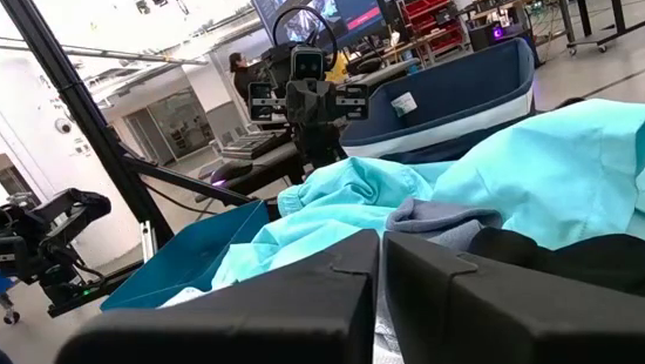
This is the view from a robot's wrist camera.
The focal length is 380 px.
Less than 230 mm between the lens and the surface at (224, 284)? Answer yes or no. No.
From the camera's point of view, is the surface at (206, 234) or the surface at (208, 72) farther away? surface at (208, 72)
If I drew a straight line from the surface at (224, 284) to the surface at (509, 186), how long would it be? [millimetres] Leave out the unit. 300
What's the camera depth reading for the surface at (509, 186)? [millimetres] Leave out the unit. 300
